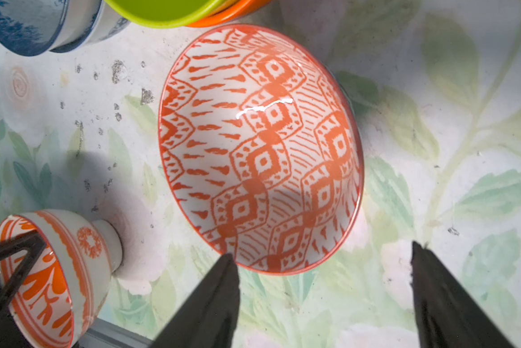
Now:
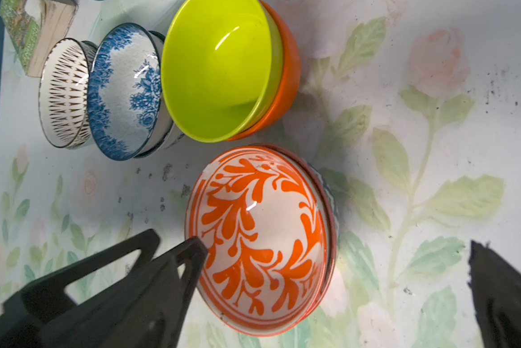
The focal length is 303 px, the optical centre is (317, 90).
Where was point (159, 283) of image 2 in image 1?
on the gripper
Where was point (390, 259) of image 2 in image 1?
[432, 193]
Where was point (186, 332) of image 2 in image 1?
[167, 254]
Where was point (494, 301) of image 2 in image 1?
on the gripper
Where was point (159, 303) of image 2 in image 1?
on the gripper
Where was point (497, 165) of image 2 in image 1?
out of view
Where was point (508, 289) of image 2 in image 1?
on the gripper
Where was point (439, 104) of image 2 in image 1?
out of view
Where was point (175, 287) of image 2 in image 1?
on the gripper
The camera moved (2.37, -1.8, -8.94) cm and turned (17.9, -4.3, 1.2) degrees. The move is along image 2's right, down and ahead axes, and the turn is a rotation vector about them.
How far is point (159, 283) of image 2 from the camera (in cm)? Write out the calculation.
Match in image 1: it moves with the camera, so can't triangulate
Depth ≈ 8.2 cm
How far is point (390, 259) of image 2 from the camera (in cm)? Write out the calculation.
Match in image 1: (432, 193)
Lens distortion: small, but non-square pixels can throw off triangulation
Depth ≈ 23.3 cm
